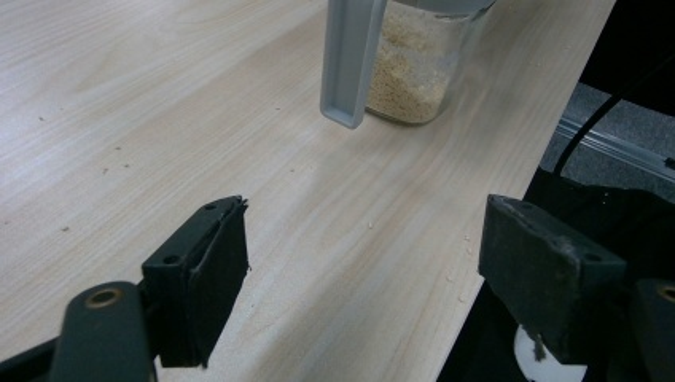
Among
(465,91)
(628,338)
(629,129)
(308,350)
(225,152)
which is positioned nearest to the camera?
(628,338)

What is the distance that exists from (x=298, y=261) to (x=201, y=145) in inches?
3.39

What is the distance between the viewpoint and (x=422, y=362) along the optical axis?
0.13m

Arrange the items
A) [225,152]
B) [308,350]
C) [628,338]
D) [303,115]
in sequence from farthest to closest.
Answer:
[303,115] → [225,152] → [308,350] → [628,338]

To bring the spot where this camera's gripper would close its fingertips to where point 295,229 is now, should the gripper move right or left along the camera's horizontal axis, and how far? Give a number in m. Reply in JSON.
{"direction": "left", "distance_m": 0.029}

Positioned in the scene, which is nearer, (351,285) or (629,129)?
(351,285)

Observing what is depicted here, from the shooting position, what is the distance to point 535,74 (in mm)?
245

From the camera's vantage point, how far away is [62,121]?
0.618 ft

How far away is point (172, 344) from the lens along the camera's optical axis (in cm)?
6.8

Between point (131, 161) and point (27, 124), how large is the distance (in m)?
0.07

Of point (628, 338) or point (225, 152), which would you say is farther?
point (225, 152)

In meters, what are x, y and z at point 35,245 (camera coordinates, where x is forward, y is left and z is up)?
(0.147, 0.129, -0.023)

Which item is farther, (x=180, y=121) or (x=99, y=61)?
(x=99, y=61)

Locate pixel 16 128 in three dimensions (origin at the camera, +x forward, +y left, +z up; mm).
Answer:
(183, 171, 34)

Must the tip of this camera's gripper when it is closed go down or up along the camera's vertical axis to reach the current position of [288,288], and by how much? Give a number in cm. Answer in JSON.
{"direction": "down", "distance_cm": 3.3}

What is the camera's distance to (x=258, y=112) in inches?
8.01

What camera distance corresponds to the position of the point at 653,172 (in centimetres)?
97.8

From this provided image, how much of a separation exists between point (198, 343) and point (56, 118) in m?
0.19

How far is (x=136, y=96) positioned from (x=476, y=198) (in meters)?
0.20

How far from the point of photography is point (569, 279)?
67 millimetres

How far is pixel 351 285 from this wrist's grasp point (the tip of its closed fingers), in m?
0.05

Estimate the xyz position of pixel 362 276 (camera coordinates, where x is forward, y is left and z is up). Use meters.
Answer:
(0.149, -0.011, -0.037)

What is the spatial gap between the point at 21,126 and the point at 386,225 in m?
0.20

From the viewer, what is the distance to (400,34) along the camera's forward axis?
160 millimetres

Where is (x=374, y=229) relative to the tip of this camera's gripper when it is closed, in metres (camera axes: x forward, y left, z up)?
(0.050, -0.008, -0.011)

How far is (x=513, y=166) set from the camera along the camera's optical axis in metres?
0.19

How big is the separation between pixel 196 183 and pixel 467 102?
170mm
